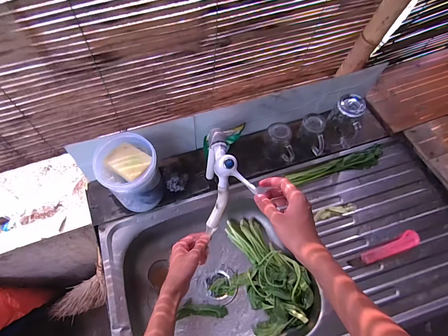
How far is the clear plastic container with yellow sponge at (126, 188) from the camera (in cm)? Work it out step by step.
Endpoints: (128, 132), (128, 210)
Physical span: about 18.4 cm
Span in the image = 210 - 132 = 78 px
Focal length: about 280 px
Depth = focal length * physical span / span in the image = 280 * 18.4 / 78 = 66.1 cm
